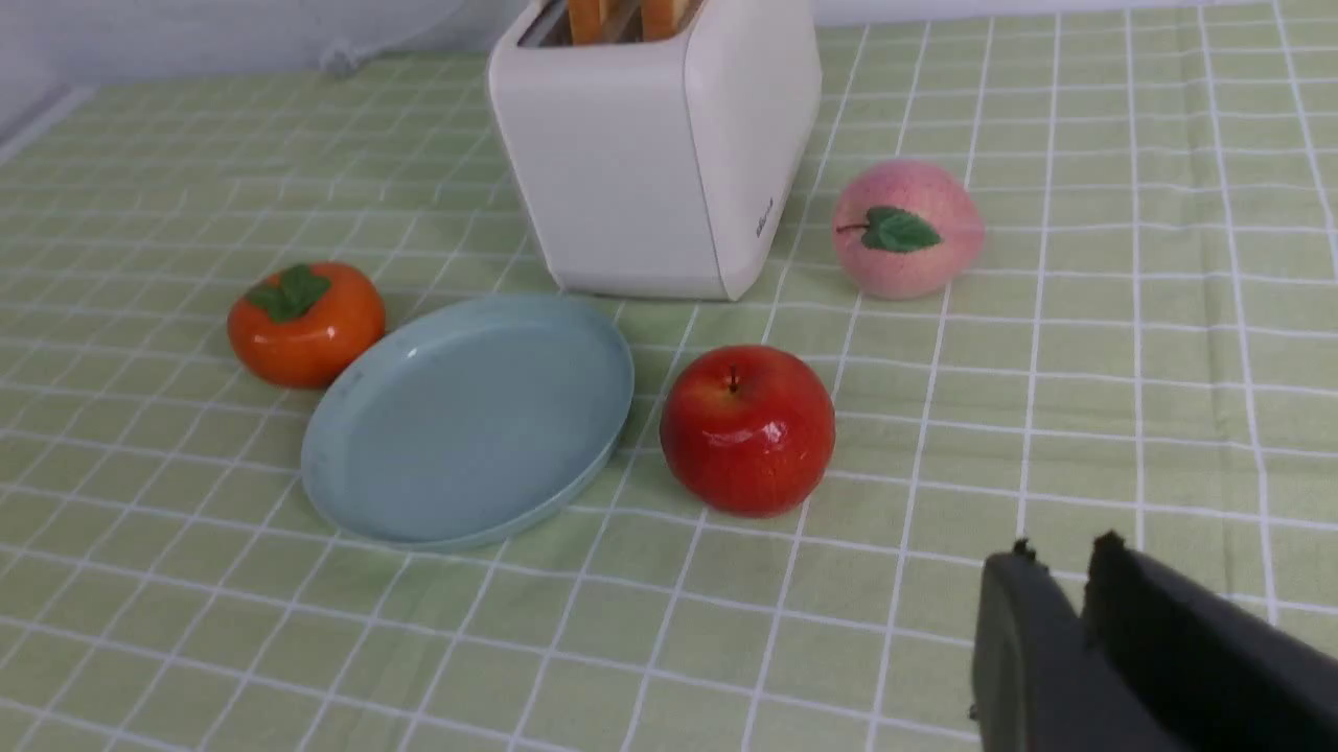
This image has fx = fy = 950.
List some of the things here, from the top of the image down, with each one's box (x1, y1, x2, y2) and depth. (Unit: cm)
1. white knife block: [487, 0, 822, 300]; 47.8 cm
2. pink peach: [832, 160, 985, 300]; 48.5 cm
3. orange persimmon: [227, 262, 386, 389]; 55.3 cm
4. blue plate: [302, 296, 633, 551]; 53.5 cm
5. red apple: [660, 345, 835, 518]; 40.5 cm

